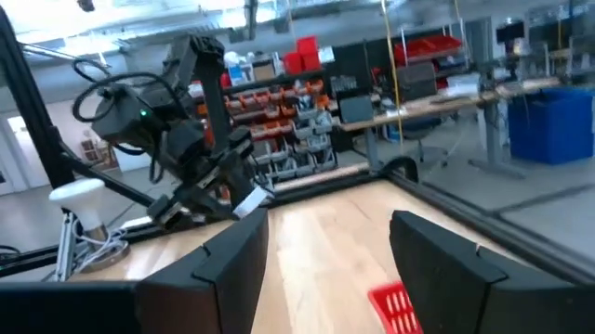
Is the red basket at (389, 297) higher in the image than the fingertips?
nope
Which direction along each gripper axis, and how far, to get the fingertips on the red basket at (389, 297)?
right: 79 millimeters / down: 169 millimeters / forward: 138 millimeters
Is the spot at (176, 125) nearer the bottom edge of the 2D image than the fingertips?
nope
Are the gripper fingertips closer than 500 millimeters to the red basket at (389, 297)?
yep
